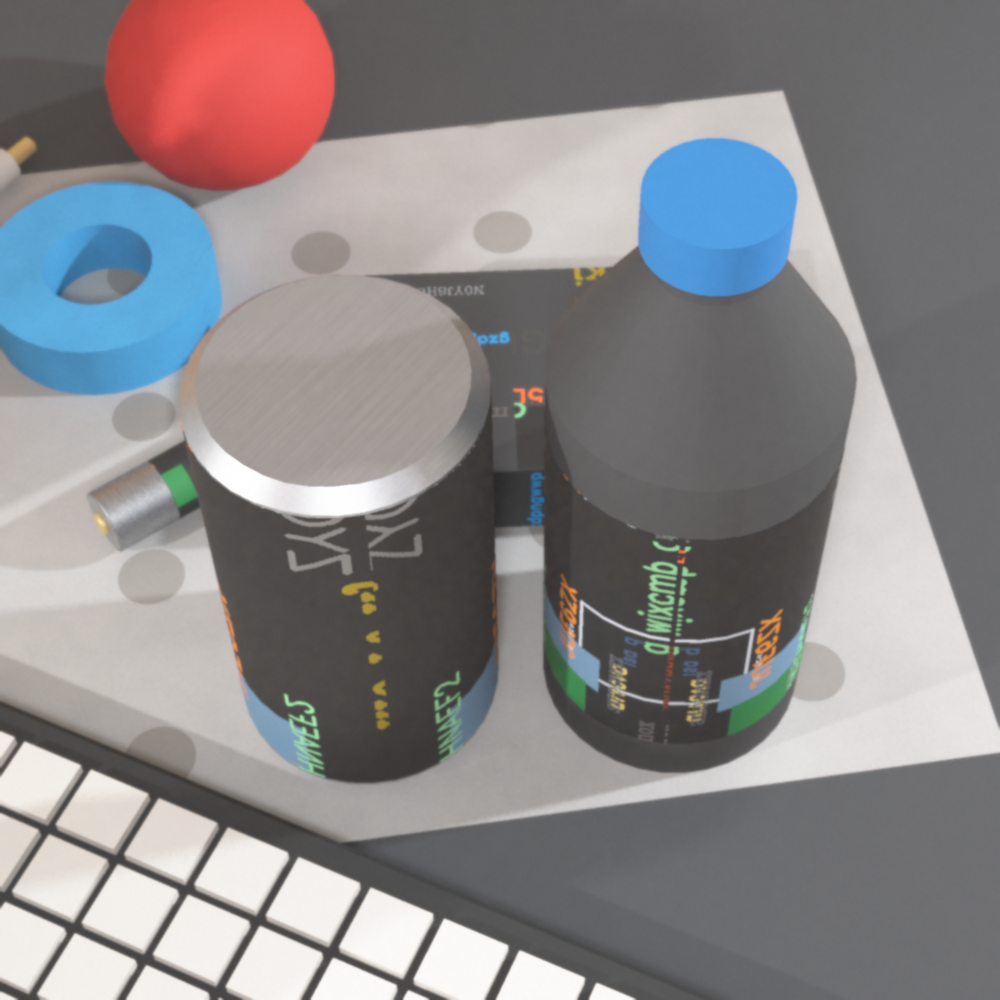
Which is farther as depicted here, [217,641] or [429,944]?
[217,641]

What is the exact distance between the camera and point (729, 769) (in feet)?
1.625

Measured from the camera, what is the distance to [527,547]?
0.537 m

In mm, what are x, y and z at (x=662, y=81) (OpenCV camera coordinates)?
(53, -137, 647)

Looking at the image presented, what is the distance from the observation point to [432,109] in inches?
25.23

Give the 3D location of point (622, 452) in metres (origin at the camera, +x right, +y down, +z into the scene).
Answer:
(0.025, -0.010, 0.402)

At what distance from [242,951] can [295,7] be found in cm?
28.4

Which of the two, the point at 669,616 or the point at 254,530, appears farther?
the point at 669,616

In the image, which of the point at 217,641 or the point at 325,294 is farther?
the point at 217,641

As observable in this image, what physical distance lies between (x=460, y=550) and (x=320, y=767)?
0.284 feet

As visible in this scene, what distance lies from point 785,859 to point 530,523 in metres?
0.117

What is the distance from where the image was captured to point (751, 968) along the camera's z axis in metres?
0.465

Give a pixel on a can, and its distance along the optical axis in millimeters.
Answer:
[350, 520], 400 millimeters

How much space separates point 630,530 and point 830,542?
135 mm

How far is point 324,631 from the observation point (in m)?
0.433

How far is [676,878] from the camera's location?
0.478 m

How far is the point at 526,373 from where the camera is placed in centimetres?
53.8

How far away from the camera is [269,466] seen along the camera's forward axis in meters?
0.400
